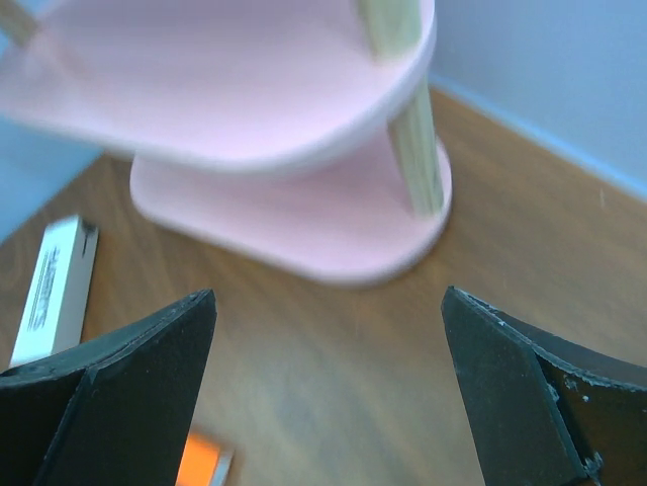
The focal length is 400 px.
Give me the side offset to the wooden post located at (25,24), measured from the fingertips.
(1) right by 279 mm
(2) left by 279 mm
2

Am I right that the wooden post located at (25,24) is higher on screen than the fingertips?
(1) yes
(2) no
1

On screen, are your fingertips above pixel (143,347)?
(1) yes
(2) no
1

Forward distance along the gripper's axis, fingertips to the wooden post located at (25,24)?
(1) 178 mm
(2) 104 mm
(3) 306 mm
3

